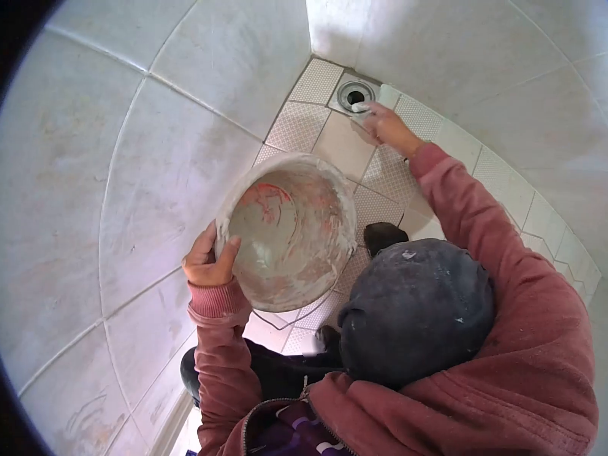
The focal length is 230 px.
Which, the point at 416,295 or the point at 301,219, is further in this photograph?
the point at 301,219

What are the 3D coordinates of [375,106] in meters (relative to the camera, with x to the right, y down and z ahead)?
(0.123, -0.221, 0.366)

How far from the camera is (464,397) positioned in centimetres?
7.7

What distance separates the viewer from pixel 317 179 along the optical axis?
401 mm

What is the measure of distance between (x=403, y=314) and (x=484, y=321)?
0.062m

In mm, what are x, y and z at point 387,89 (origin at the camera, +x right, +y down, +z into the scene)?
(182, -328, 452)

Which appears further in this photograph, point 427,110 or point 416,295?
point 427,110

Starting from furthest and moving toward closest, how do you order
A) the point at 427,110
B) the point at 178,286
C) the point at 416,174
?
1. the point at 427,110
2. the point at 178,286
3. the point at 416,174

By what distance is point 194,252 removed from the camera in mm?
282

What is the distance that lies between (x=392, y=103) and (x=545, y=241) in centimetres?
65.7

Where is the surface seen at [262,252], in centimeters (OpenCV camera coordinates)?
(-8.7, 5.1, 48.2)

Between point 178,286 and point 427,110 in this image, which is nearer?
point 178,286

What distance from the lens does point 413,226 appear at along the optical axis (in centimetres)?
49.5

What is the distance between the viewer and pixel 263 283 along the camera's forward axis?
0.409 meters

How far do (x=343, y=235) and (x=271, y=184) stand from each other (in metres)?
0.183

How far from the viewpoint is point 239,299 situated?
28.9 centimetres

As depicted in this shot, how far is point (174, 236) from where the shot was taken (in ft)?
1.026

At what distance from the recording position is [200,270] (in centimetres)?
26.4

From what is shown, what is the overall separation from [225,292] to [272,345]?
15.53 inches

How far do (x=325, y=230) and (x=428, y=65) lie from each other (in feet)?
1.232

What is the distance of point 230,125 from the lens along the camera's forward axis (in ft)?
1.069

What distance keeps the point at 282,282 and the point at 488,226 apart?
13.92 inches

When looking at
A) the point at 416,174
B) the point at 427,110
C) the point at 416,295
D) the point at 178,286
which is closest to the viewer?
the point at 416,295
